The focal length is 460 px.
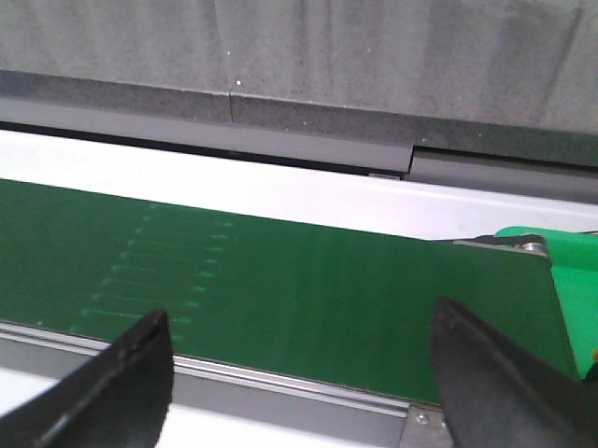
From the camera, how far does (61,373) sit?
0.377m

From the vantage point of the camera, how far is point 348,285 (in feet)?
1.179

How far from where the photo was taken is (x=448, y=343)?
101 mm

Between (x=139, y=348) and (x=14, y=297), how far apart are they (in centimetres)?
31.1

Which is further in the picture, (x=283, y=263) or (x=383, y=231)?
(x=383, y=231)

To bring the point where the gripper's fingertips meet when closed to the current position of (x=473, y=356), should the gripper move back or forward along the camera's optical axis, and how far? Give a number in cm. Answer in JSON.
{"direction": "back", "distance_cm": 2.7}

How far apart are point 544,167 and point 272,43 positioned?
393mm

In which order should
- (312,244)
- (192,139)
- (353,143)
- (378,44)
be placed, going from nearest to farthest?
(312,244), (353,143), (192,139), (378,44)

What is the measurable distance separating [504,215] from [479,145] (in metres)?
0.086

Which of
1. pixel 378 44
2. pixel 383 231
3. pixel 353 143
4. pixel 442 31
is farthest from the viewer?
pixel 442 31

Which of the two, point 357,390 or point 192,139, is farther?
point 192,139

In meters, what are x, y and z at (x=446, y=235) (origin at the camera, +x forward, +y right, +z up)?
(0.502, 0.163, -0.025)

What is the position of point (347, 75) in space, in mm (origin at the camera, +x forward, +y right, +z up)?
(586, 65, 175)

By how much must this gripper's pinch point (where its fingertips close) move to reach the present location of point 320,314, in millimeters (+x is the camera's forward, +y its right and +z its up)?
(222, 15, -42)

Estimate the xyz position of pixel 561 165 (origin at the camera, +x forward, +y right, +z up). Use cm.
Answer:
(53.8, 30.7, 5.5)

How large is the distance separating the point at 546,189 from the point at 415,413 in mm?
381

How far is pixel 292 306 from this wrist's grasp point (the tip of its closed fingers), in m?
0.230

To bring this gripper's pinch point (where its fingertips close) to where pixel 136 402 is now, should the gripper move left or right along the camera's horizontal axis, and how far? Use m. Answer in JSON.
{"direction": "left", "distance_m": 0.034}

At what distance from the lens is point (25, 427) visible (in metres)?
0.067

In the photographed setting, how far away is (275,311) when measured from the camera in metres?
0.340

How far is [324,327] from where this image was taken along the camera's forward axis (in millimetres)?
330

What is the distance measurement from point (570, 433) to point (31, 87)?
67.7cm

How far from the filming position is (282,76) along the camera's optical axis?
57.9 cm

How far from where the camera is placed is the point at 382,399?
0.294 m

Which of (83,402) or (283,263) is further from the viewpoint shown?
(283,263)

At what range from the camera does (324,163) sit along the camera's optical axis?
1.948 feet

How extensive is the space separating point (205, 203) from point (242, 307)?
0.225m
